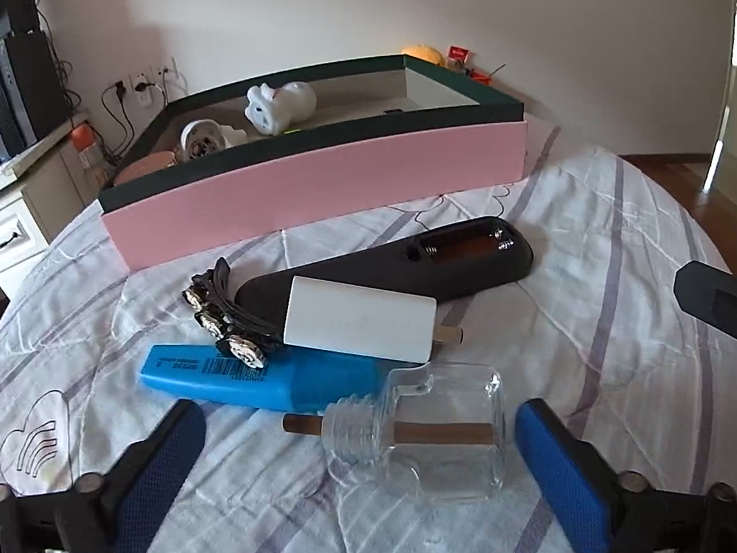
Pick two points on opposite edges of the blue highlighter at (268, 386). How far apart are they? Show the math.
Physical span ≈ 2.1 cm
Edge pixels: (266, 409), (273, 352)
Span in pixels = sqrt((273 - 266)^2 + (409 - 352)^2) = 57 px
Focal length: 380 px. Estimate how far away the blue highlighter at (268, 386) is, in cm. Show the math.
Depth = focal length * physical span / span in pixels = 380 * 2.1 / 57 = 14.0 cm
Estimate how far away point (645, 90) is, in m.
1.425
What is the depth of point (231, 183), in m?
0.201
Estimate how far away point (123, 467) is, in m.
0.068
